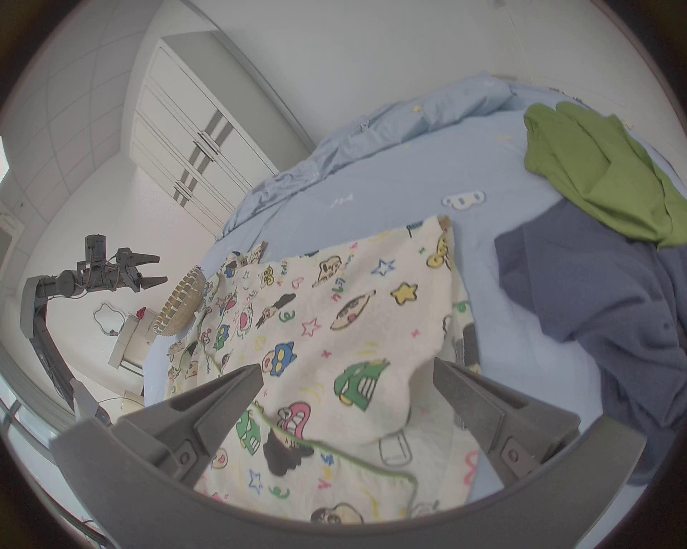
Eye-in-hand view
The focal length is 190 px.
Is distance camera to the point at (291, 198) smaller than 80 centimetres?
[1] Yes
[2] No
1
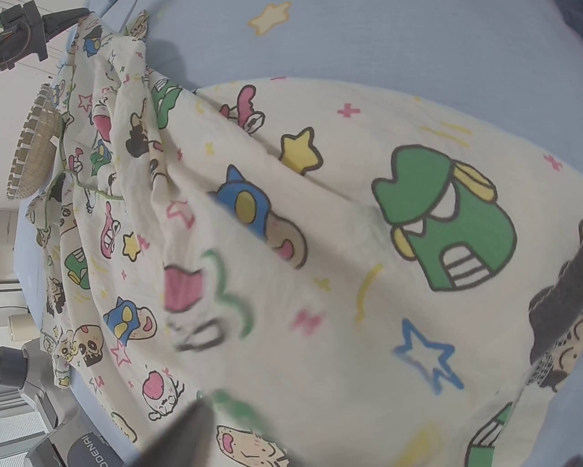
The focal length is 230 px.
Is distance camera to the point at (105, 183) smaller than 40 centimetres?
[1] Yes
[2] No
1
